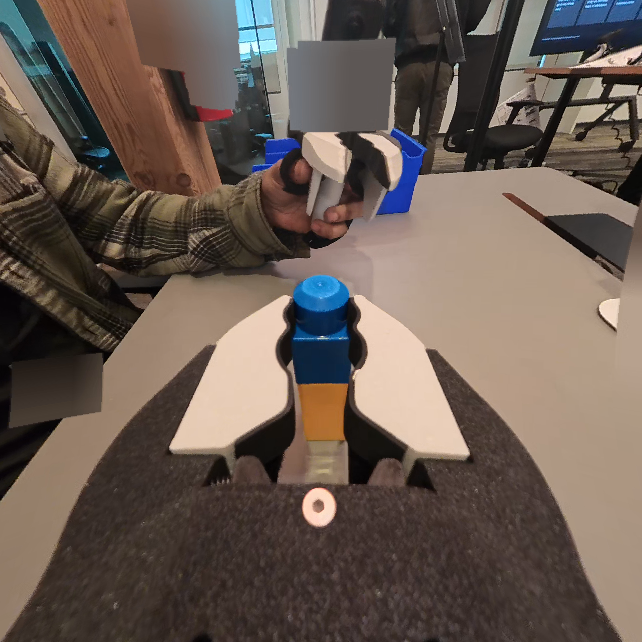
Prompt: Distance of the dark mat at (590, 236) relative to the grey table at (469, 295)?
Options: 0.252 meters | 0.421 meters
Response: 0.252 meters

Prompt: Compute the depth of the grey table at (469, 295) in camera coordinates.
Options: 0.191 meters | 0.320 meters | 0.114 meters
Response: 0.320 meters

Prompt: Checking: how far is the dark mat at (590, 236) from my camera right now?
Options: 0.728 meters | 0.396 meters
Response: 0.396 meters

